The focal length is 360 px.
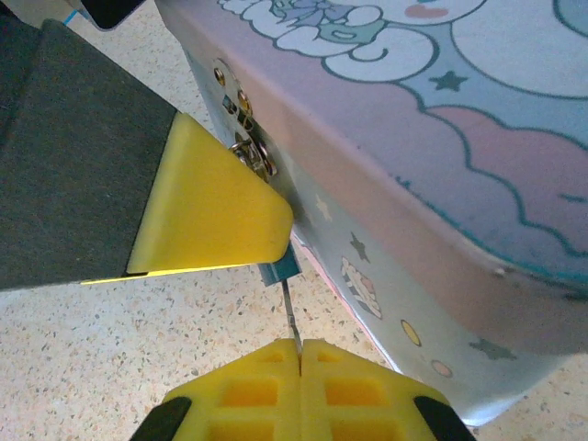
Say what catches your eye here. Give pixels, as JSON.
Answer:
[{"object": "key", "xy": [291, 317]}]

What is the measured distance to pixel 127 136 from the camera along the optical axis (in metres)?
0.07

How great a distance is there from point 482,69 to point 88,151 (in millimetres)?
74

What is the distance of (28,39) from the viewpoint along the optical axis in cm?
6.8

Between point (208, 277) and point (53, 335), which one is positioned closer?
point (208, 277)

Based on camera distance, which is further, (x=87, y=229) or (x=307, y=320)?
(x=307, y=320)

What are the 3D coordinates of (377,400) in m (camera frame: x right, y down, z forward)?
(0.016, 0.034, 0.068)

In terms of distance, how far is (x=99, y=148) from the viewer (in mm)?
69

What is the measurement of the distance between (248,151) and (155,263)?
0.166 feet

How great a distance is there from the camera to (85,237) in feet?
0.22

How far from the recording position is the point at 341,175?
0.07 metres

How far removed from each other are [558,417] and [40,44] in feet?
0.57

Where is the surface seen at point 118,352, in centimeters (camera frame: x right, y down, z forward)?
(-10.4, 7.5, 21.0)

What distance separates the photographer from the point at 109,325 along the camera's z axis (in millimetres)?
222

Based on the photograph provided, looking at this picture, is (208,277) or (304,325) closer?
(304,325)

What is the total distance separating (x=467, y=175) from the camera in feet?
0.17

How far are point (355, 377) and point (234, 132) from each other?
0.09 metres

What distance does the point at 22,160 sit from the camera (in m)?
0.07
